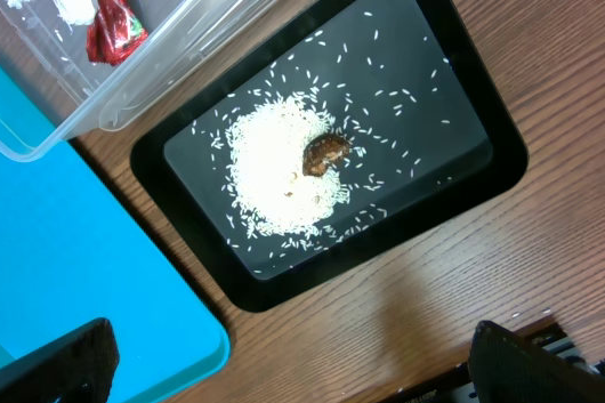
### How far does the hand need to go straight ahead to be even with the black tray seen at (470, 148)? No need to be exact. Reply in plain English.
The remaining forward travel before the fingers are even with the black tray seen at (470, 148) is 22 centimetres.

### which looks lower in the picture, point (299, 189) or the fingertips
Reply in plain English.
The fingertips are lower in the picture.

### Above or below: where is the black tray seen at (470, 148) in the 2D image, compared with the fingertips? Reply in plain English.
The black tray seen at (470, 148) appears above the fingertips in the 2D image.

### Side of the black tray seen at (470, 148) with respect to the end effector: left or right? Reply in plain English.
To center on the black tray seen at (470, 148), the arm must translate right.

